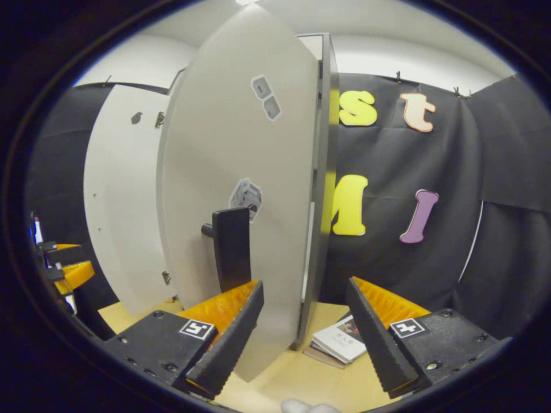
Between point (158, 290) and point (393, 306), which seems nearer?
point (393, 306)

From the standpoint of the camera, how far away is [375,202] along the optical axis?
0.655 m

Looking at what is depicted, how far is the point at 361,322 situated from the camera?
85 mm

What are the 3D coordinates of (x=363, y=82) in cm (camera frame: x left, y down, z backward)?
(-37.3, -65.7, -58.3)

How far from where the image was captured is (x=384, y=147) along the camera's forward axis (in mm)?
610

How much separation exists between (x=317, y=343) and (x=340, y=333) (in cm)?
7.7

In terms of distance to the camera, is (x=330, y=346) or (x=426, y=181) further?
(x=426, y=181)

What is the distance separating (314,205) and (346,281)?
2.176 ft

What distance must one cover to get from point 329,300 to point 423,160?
2.828ft

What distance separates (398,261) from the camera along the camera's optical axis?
0.645 m

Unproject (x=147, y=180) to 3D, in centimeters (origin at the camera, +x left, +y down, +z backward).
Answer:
(35.9, -8.1, -41.4)

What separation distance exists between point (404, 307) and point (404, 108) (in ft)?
2.812

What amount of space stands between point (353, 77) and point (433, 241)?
0.932m

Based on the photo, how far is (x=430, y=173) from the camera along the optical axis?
1.769 ft

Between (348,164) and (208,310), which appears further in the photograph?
(348,164)

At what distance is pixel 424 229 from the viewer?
58.1 centimetres

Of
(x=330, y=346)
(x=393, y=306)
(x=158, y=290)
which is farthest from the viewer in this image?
(x=158, y=290)

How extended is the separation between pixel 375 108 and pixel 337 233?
646 mm

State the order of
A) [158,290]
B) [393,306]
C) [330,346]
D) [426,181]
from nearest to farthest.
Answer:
1. [393,306]
2. [330,346]
3. [158,290]
4. [426,181]

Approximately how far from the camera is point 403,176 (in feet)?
1.950

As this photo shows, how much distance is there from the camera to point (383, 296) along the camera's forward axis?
91mm

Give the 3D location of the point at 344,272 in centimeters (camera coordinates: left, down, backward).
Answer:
(-30.3, 33.9, -74.1)

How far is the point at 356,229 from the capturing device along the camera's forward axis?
699 mm
